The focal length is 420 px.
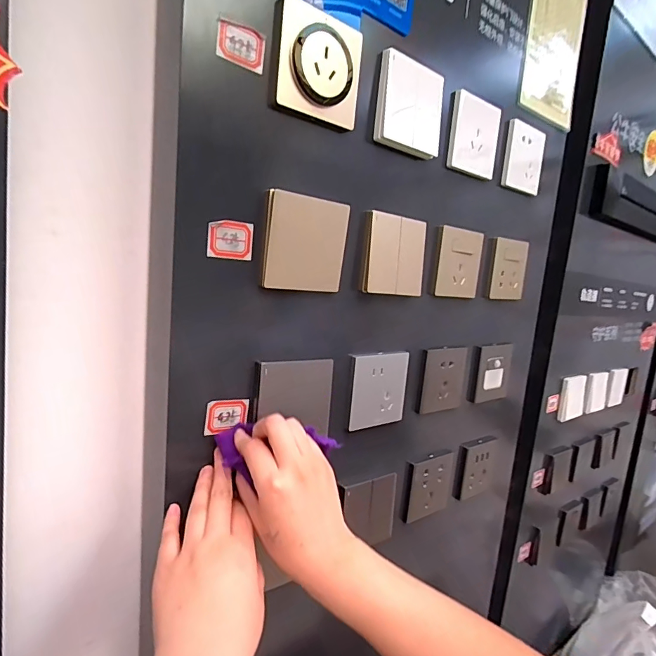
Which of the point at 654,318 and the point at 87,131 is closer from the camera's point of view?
the point at 87,131

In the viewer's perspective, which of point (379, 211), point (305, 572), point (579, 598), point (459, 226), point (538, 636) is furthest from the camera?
point (579, 598)

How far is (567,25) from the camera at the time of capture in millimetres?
596

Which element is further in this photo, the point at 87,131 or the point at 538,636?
the point at 538,636

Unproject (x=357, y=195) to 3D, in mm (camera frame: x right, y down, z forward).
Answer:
(31, -137, 438)

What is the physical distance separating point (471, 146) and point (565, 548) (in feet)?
4.371

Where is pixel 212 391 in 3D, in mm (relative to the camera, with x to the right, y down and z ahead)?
(-103, 56, 376)

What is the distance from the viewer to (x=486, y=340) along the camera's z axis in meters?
0.626

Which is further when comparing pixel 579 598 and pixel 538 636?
pixel 579 598

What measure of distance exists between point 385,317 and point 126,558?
1.236 feet

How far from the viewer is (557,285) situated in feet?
2.367

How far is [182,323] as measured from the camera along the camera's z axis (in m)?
0.351

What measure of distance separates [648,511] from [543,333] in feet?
3.816

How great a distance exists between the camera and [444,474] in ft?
1.972

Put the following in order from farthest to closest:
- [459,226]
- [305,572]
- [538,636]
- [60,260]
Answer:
[538,636] → [459,226] → [60,260] → [305,572]

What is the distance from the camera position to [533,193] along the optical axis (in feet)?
1.967

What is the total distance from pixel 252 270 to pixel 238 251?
21 millimetres

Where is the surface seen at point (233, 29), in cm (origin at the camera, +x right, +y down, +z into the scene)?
(-7.3, -23.2, 33.0)

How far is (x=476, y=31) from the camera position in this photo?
49.5 cm

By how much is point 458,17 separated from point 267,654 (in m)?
1.158

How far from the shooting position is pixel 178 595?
28.1cm

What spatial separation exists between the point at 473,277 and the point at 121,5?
1.523 ft

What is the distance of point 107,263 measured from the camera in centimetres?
37.5
